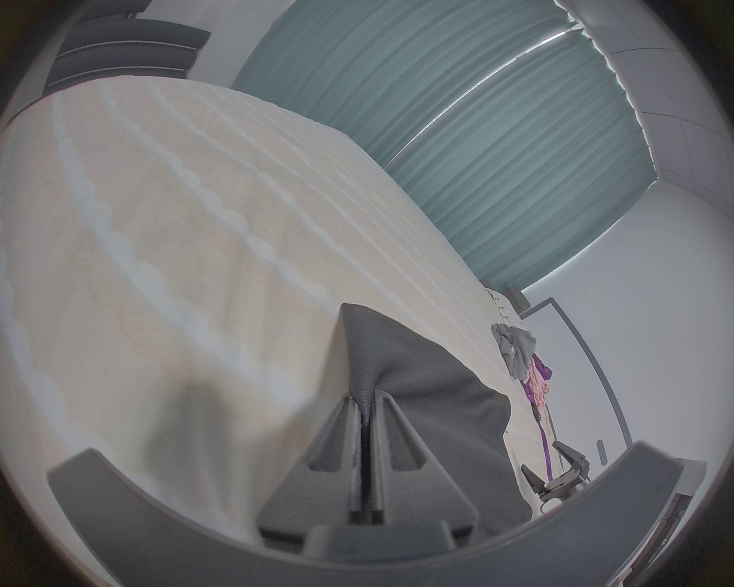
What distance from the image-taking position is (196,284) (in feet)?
0.290

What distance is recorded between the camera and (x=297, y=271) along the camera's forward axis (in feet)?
0.498

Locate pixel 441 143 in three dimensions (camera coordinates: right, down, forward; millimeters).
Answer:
(544, -1081, 1162)

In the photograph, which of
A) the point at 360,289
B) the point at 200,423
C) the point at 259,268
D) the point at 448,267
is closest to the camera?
the point at 200,423

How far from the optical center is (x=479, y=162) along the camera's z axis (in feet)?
3.850

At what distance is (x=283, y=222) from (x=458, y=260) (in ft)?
3.462

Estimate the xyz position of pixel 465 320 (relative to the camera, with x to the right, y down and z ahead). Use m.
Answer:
(0.230, 0.061, 0.430)

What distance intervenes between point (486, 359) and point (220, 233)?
1.672 feet

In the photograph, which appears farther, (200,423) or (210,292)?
(210,292)

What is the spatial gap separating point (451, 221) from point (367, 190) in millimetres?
1302

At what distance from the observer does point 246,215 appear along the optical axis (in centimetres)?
13.9

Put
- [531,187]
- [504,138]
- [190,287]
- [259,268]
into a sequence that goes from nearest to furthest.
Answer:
[190,287]
[259,268]
[504,138]
[531,187]

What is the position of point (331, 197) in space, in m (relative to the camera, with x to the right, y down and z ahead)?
(-0.051, -0.142, 0.272)

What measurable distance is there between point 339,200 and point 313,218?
0.101m

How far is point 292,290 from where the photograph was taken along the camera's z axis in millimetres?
139

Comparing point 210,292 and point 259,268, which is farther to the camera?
point 259,268

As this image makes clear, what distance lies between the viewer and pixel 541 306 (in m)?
1.358

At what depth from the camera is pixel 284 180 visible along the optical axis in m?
0.209

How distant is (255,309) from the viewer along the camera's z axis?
0.110 m

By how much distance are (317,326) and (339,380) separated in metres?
0.040

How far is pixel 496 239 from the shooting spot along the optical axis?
1.481 m

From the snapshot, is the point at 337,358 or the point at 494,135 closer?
the point at 337,358

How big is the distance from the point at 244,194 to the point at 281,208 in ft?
0.124
